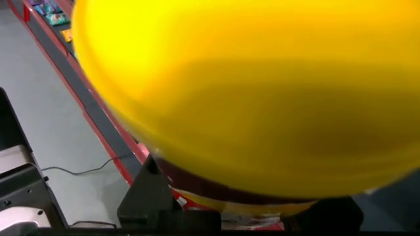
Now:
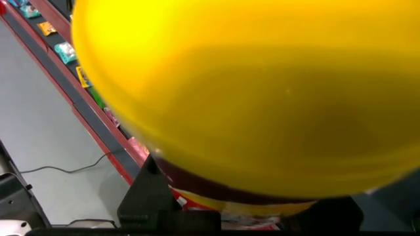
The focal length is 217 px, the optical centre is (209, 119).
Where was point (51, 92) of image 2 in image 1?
[65, 96]
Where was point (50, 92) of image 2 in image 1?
[64, 95]
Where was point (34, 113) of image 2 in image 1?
[47, 114]
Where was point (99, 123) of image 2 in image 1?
[108, 128]
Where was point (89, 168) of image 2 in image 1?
[94, 172]
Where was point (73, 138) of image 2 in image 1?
[81, 141]
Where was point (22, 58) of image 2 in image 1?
[41, 63]
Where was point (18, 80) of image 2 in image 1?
[35, 83]
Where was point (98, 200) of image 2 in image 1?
[100, 204]
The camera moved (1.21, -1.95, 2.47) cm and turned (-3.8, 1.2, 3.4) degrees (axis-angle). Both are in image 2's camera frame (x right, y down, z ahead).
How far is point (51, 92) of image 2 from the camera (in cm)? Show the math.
Match in image 1: (65, 96)
Lens distortion: small
Corrected for the turn = (65, 96) rotated by (3.8, -1.2, -3.4) degrees = (56, 90)
Shift in x = 56 - 51 = 5 px, too small to triangulate
Depth by eye: about 141.5 cm
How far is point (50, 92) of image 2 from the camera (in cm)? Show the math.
Match in image 1: (64, 95)
Lens distortion: small
Corrected for the turn = (64, 95) rotated by (3.8, -1.2, -3.4) degrees = (54, 89)
Shift in x = 54 - 50 = 4 px, too small to triangulate
Depth by eye: about 141.7 cm
